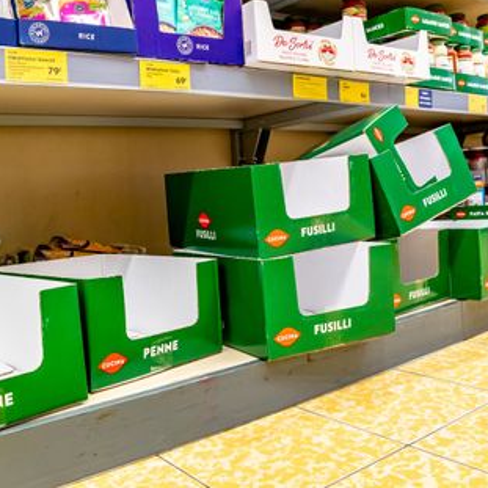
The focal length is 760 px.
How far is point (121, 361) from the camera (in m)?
0.903
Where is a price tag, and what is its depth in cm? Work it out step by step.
Location: (35, 66)
Endpoints: (3, 61), (66, 69)
Size in pixels = sqrt((66 - 3)**2 + (69 - 61)**2) = 64 px
Physical size ~ 7.3 cm
Distance = focal length * physical size / size in pixels = 760 * 7.3 / 64 = 86.7 cm
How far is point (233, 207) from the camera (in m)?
1.032
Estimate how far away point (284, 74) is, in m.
1.112
